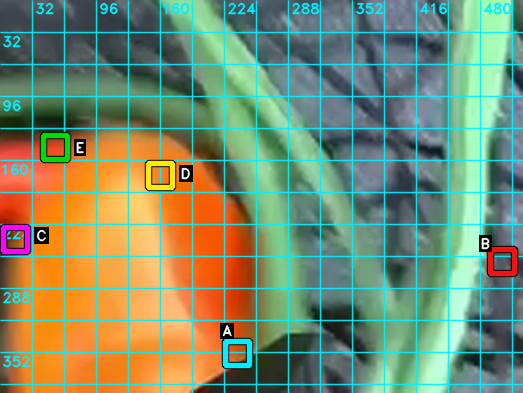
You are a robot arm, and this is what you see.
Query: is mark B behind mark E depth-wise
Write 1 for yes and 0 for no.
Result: 1
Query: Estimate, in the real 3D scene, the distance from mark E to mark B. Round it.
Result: Between mark E and mark B, the distance is 0.13 m.
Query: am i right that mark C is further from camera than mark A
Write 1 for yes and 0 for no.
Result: 1
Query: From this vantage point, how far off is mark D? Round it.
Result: Along the camera's viewing axis, mark D is 0.20 m out.
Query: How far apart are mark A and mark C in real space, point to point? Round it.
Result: Mark A and mark C are 0.08 m apart.
